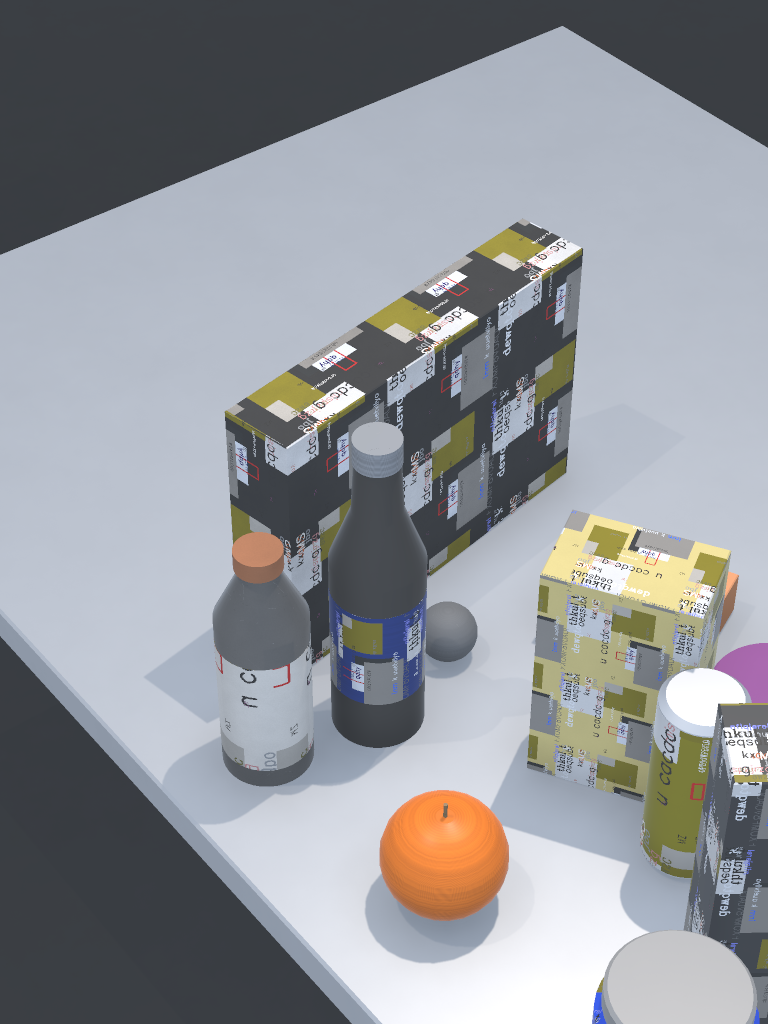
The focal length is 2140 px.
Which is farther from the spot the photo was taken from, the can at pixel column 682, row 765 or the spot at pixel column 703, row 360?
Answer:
The spot at pixel column 703, row 360.
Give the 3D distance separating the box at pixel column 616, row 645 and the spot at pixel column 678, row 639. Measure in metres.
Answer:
0.04 m.
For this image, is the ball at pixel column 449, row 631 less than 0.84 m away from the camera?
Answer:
No.
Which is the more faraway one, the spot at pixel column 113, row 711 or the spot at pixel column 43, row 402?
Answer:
The spot at pixel column 43, row 402.
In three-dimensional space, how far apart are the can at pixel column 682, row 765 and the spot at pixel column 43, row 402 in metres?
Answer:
0.63 m.
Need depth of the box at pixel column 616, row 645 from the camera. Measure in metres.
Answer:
1.25 m.
